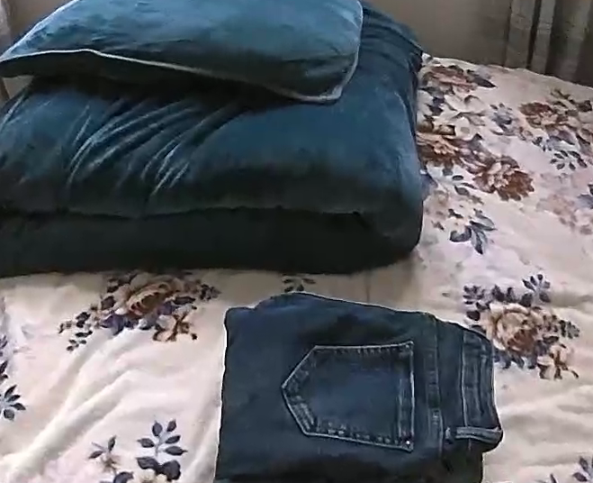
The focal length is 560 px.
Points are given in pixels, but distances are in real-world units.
The estimated distance from pixel (480, 372) to pixel (129, 37) is 74.5 cm.
Along the depth axis, pixel (14, 216) lies beyond pixel (480, 372) by 31.9 cm.
Depth-wise, of pixel (507, 70) and pixel (391, 259), the nearer is pixel (391, 259).
Between pixel (70, 169) and pixel (507, 70), the distance is 113.7 cm.
Looking through the camera, pixel (320, 233) is about 81.0 cm away.
The distance of pixel (391, 259) from pixel (320, 233) is about 12.2 cm.
